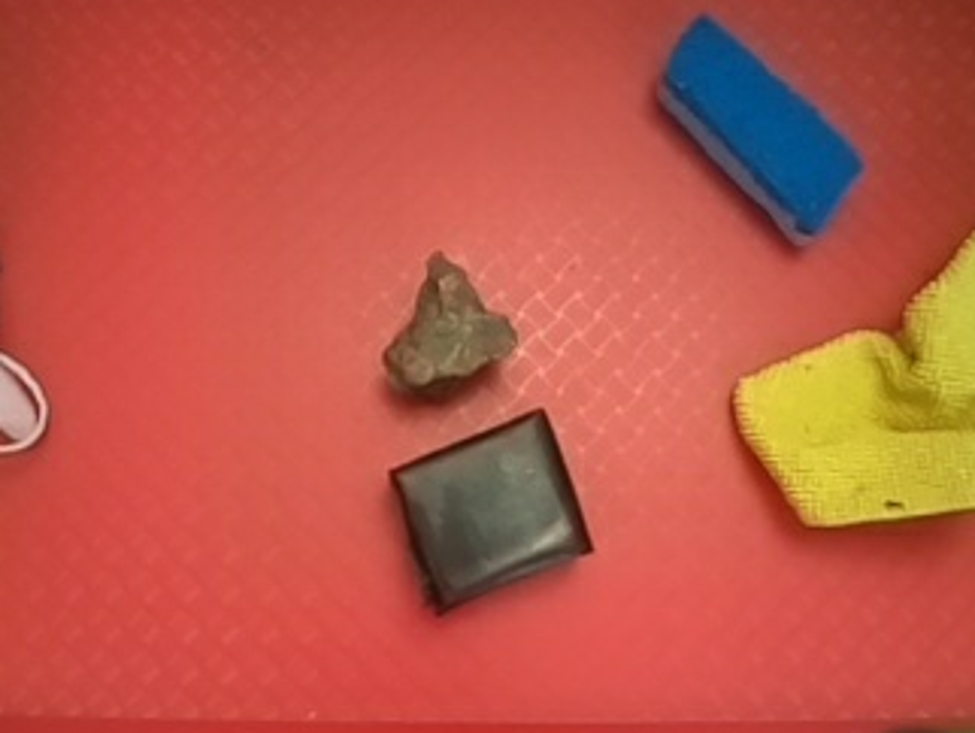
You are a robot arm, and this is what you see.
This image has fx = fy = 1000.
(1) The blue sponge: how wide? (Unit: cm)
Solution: 3.2 cm
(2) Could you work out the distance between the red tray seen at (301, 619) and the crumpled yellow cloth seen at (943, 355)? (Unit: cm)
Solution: 19.6 cm
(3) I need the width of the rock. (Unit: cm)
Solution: 2.7 cm
